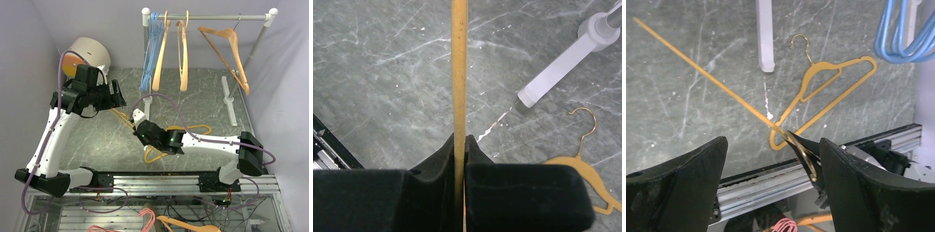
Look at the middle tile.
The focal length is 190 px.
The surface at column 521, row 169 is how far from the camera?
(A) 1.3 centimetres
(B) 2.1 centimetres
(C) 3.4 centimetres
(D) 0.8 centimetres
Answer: (C)
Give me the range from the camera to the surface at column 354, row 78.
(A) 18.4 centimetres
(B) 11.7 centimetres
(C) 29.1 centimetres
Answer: (C)
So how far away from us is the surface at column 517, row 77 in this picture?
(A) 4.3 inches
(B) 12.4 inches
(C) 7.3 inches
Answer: (B)
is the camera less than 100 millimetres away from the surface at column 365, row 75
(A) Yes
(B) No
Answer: (B)
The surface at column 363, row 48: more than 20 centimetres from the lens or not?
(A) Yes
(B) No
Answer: (A)
